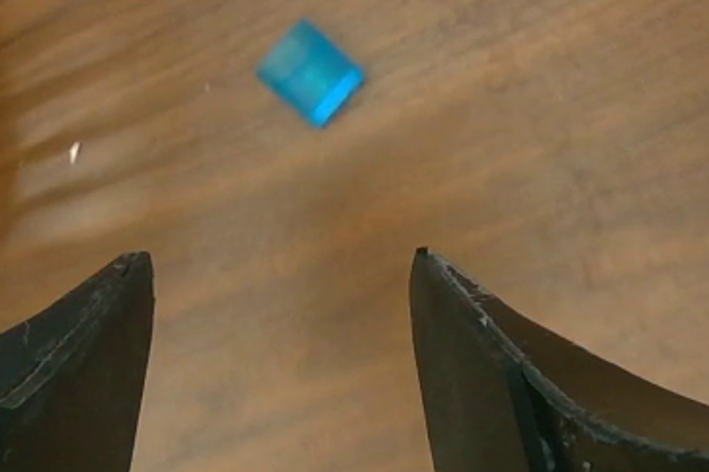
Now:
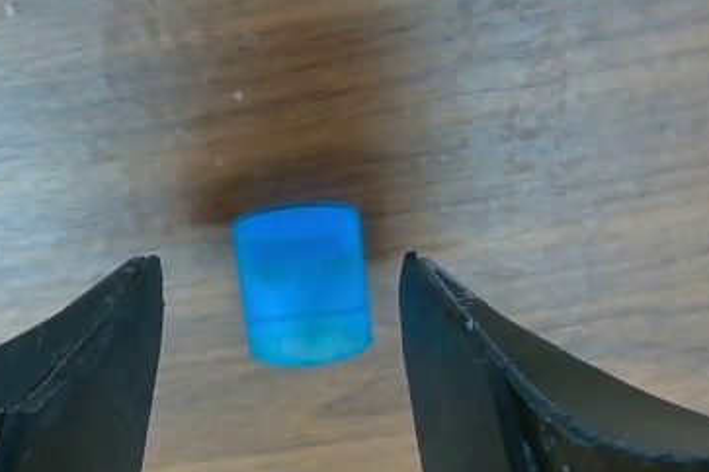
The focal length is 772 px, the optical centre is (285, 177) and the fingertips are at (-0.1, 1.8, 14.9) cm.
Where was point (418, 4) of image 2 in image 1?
[417, 32]
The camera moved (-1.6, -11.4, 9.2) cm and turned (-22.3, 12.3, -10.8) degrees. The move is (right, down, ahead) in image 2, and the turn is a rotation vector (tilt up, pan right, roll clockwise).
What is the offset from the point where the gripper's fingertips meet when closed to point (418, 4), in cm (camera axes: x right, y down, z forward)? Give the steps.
In image 1: (417, 32)
Lens distortion: small
With the camera's turn undone = (417, 32) rotated by (22.3, -12.3, 10.8) degrees = (316, -298)
Disparity in y = -298 - 4 = -302 px
Pixels from centre = -298 - 177 = -475 px
Depth = (focal length × move down - pixels from centre × move ahead) / disparity = (772 × (-11.4) - (-475) × 9.2) / (-302) = (-8800.8 - (-4370)) / (-302) = -4430.8 / (-302) = 14.7 cm
Right of the camera = (x - centre x) × depth / focal length = (418 - 285) × 14.7 / 772 = 2.5 cm
Down from the camera = (y - centre y) × depth / focal length = (4 - 177) × 14.7 / 772 = -3.3 cm
From the fingertips = (right, down, depth) - fingertips = (2.5, -3.3, 14.7) - (-0.1, 1.8, 14.9) = (2.6, -5.1, -0.2) cm
Would the fingertips close on that exact spot? no
